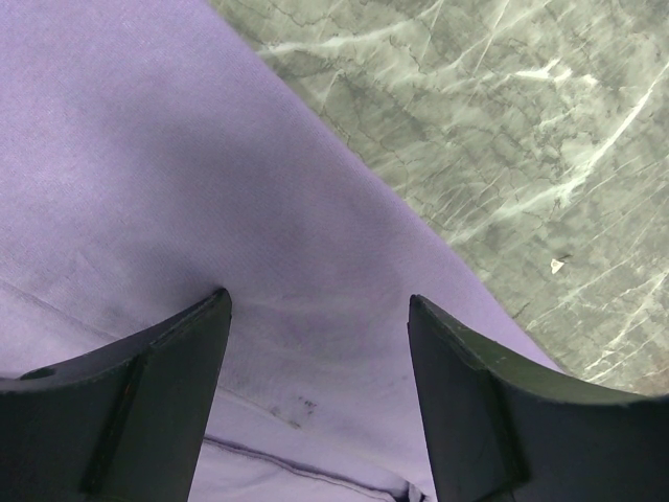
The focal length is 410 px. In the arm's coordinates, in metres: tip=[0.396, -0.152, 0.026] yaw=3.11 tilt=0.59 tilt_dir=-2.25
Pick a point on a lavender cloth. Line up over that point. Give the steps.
Lavender cloth: at (168, 175)
Going straight down, the gripper lands at: (308, 290)
Gap right in the picture ≈ -0.044 m
Gap up in the picture ≈ 0.048 m
Picture right, in the arm's axes = (cos(yaw), sin(yaw)) = (cos(3.11), sin(3.11)) = (-1.000, 0.032)
Picture up, in the arm's axes = (-sin(yaw), cos(yaw)) = (-0.032, -1.000)
Move = gap right × picture right + gap up × picture up = -0.044 × (-1.000, 0.032) + 0.048 × (-0.032, -1.000) = (0.042, -0.049) m
New position = tip + move = (0.396, -0.152) + (0.042, -0.049) = (0.438, -0.201) m
Distance to move = √(0.042² + (-0.049)²) = 0.065 m
Already lined up (within 0.02 m)? 0.065 ≥ 0.02, so no
